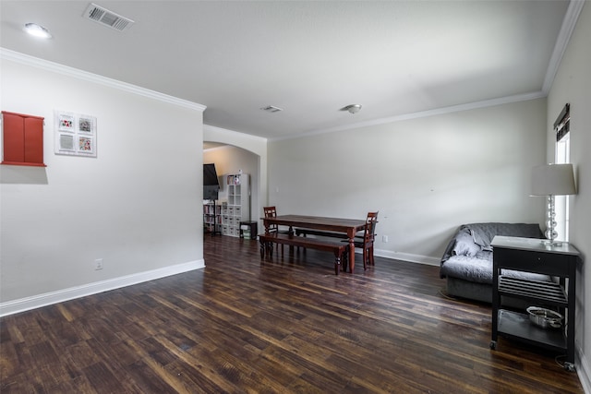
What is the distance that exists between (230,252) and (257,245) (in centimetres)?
81

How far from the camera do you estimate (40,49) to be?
2.63 metres

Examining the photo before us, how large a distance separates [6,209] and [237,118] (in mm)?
3317

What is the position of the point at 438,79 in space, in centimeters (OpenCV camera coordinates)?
(172, -142, 329)

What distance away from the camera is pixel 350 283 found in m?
3.64

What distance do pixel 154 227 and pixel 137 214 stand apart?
0.98 ft

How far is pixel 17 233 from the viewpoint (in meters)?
2.75

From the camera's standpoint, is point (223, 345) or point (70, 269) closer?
point (223, 345)

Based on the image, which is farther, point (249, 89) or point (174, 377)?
point (249, 89)

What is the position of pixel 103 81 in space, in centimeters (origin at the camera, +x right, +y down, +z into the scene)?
(-233, -140, 331)

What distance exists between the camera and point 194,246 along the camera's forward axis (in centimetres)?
431

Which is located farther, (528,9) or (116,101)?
(116,101)

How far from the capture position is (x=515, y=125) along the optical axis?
391 cm

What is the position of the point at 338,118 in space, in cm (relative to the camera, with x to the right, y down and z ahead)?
(80, -146, 507)

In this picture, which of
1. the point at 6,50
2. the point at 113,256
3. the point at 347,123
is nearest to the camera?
the point at 6,50

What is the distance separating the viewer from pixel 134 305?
2.91m

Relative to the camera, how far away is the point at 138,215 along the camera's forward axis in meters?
3.65

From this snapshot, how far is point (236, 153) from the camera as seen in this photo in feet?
26.0

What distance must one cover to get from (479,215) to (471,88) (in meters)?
1.88

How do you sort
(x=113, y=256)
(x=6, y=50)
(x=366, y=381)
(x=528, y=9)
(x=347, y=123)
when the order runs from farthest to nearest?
1. (x=347, y=123)
2. (x=113, y=256)
3. (x=6, y=50)
4. (x=528, y=9)
5. (x=366, y=381)

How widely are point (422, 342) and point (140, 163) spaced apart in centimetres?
381

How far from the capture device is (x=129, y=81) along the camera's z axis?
3396mm

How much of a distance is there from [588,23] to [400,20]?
119 cm
